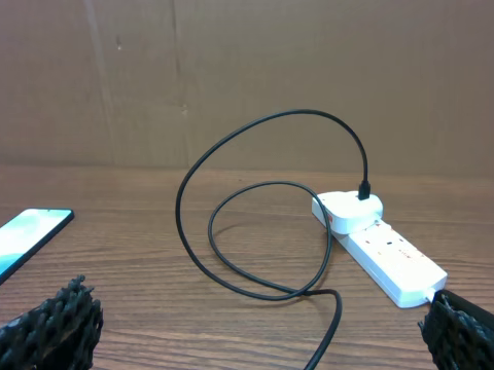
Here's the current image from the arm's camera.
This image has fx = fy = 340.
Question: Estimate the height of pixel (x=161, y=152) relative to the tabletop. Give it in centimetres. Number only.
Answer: 2.8

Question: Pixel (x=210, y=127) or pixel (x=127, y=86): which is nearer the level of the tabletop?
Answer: pixel (x=210, y=127)

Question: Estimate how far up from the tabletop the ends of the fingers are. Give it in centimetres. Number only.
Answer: 18.1

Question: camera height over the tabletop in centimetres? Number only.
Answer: 25.4

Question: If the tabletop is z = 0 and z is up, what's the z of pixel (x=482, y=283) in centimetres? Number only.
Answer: 0.0

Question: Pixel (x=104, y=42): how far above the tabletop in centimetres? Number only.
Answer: 22.5

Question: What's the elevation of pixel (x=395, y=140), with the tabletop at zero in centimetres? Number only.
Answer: 6.4

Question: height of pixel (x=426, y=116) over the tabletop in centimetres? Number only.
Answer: 10.7

